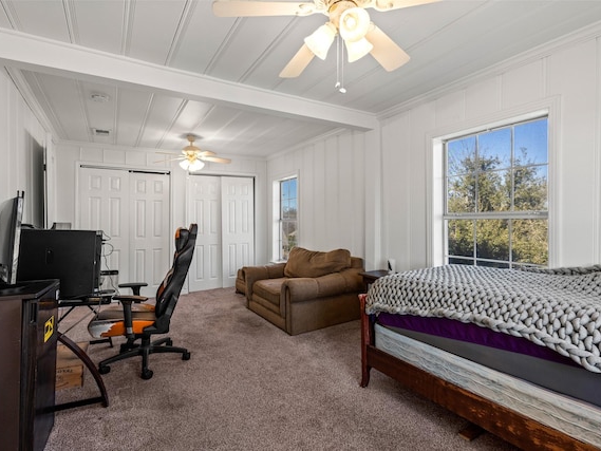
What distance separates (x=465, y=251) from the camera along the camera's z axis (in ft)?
9.96

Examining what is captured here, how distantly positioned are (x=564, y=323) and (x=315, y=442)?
4.42ft

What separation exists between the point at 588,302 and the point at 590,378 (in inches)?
13.8

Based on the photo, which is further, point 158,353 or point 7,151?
point 158,353

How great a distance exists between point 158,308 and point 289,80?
7.51ft

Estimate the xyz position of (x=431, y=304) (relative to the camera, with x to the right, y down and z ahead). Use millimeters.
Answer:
(763, 464, 1825)

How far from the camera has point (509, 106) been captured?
8.32 ft

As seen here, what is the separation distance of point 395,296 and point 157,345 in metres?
2.11

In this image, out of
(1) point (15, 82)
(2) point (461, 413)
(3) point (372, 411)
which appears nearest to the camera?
(2) point (461, 413)

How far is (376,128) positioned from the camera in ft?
12.2

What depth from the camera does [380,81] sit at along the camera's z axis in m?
2.80

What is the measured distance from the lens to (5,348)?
52.8 inches

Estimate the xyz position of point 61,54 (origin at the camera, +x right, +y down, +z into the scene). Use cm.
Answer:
(-166, -119, 207)

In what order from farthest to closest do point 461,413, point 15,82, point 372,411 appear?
point 15,82 > point 372,411 > point 461,413

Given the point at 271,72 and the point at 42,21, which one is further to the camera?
the point at 271,72

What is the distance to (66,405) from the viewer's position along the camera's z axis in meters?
1.95

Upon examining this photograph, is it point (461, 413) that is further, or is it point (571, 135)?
point (571, 135)

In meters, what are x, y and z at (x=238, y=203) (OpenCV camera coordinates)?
(-1.22, -0.43, 5.92)

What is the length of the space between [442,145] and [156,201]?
14.6 feet

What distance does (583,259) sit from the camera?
86.2 inches

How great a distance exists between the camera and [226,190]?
5.79m

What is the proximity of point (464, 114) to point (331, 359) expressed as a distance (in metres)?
2.53

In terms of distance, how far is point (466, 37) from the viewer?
7.11 feet
